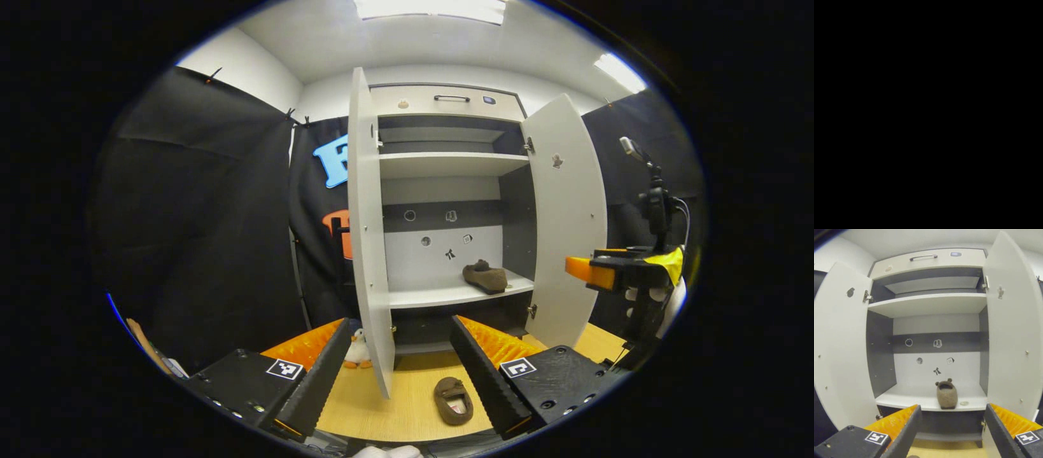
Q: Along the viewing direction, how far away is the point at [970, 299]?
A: 43.4 cm
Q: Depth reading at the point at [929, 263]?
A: 43.8 cm
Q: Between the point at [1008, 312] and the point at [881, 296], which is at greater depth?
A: The point at [881, 296]
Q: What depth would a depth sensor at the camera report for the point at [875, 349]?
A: 54.8 cm
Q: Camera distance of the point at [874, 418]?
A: 40.7 cm
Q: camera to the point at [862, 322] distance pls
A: 44.9 cm
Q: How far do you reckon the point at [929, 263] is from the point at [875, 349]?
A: 48.5 cm
